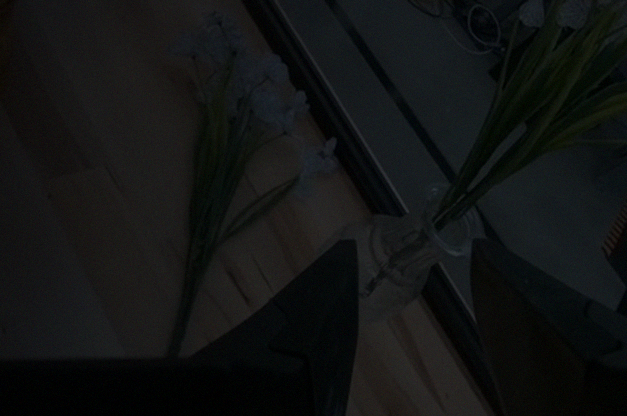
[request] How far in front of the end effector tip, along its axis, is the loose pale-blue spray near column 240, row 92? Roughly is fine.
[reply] approximately 11 inches
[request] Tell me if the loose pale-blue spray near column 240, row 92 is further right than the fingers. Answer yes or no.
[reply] no
